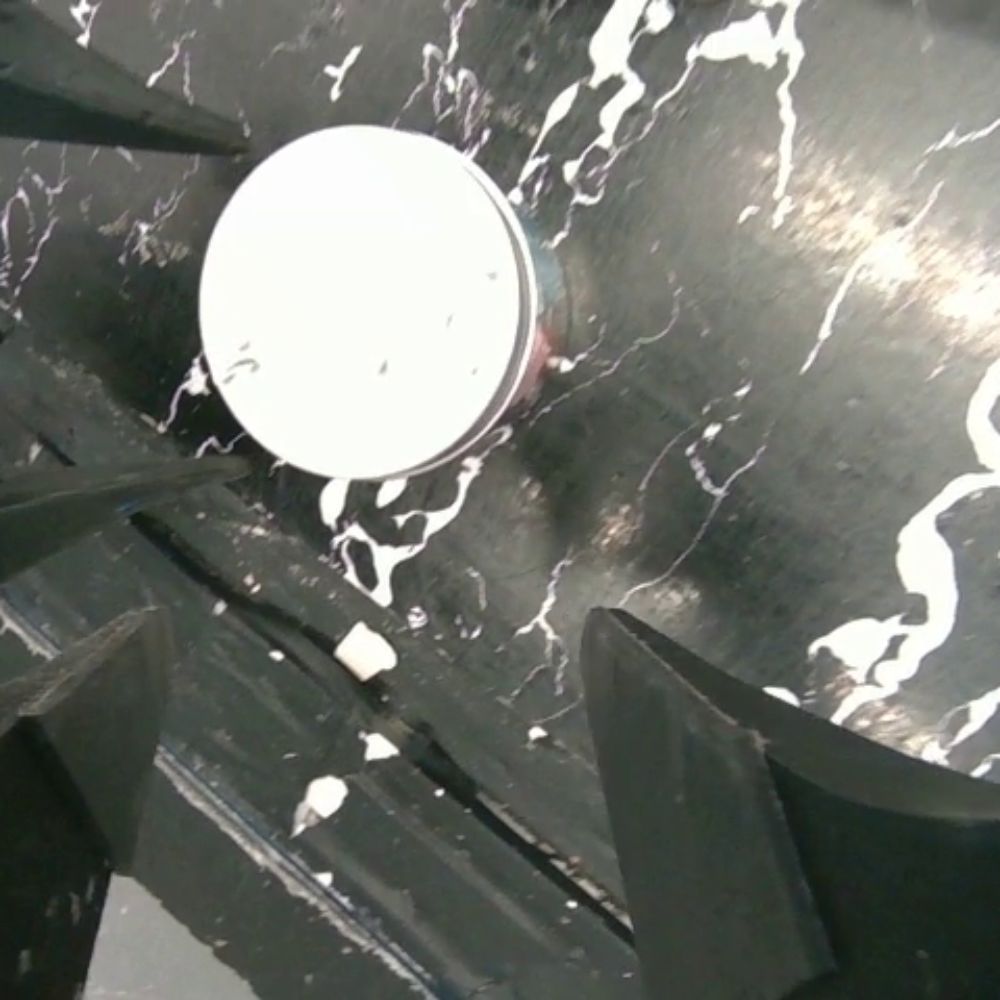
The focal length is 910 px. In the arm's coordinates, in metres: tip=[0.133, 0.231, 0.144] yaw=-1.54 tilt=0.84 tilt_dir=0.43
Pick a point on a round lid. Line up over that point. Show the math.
Round lid: at (363, 334)
Where the gripper would land: (549, 524)
Error right in the image ≈ -0.029 m
Error up in the image ≈ 0.052 m
Image right, in the arm's axes = (cos(yaw), sin(yaw)) = (cos(-1.54), sin(-1.54)) = (0.031, -1.000)
Image up, in the arm's axes = (-sin(yaw), cos(yaw)) = (1.000, 0.031)
Move = error right × image right + error up × image up = -0.029 × (0.031, -1.000) + 0.052 × (1.000, 0.031) = (0.051, 0.031) m
New position = tip + move = (0.133, 0.231) + (0.051, 0.031) = (0.184, 0.262) m
Length of the move = √(0.051² + 0.031²) = 0.060 m
Lined up to begin with (within 0.02 m)? 0.060 ≥ 0.02, so no
